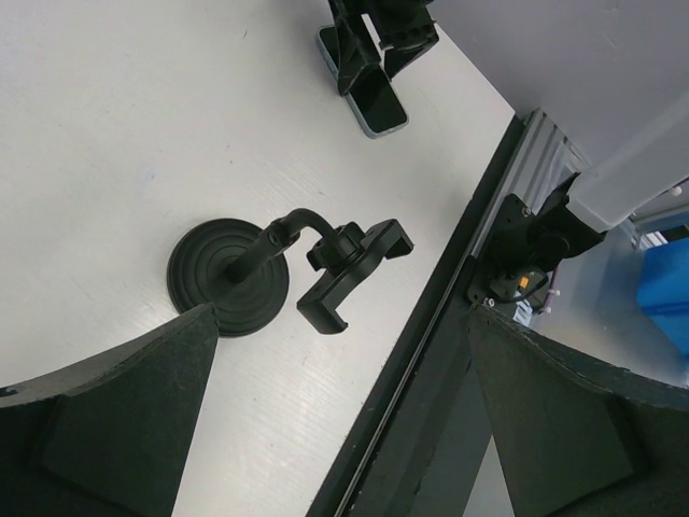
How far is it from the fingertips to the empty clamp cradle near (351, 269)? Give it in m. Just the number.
0.077
